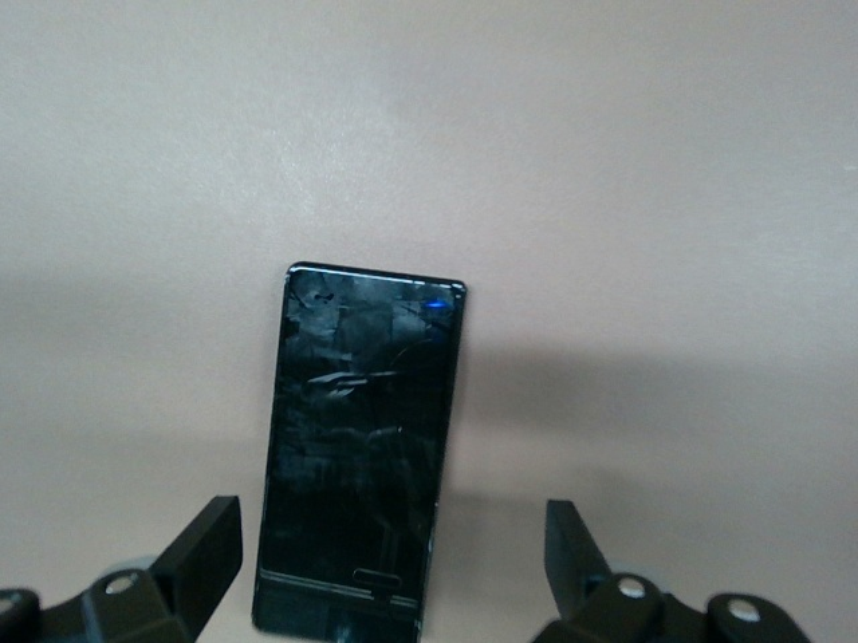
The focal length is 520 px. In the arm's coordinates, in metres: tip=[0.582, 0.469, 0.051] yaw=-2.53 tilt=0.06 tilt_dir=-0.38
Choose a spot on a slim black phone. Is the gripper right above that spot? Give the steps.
Slim black phone: pixel (359, 449)
Where the gripper would land: (407, 465)
Offset right in the picture ~ -0.019 m
Offset up in the picture ~ 0.006 m
Picture right, in the arm's axes = (cos(yaw), sin(yaw)) = (cos(-2.53), sin(-2.53)) = (-0.819, -0.574)
Picture up, in the arm's axes = (-sin(yaw), cos(yaw)) = (0.574, -0.819)
Move = offset right * picture right + offset up * picture up = -0.019 * (-0.819, -0.574) + 0.006 * (0.574, -0.819) = (0.019, 0.006) m
Goal = tip + move = (0.582, 0.469) + (0.019, 0.006) = (0.601, 0.475) m
Distance to move = sqrt(0.019**2 + 0.006**2) = 0.01992 m
Lined up (within 0.02 m)? 0.01992 < 0.02, so yes
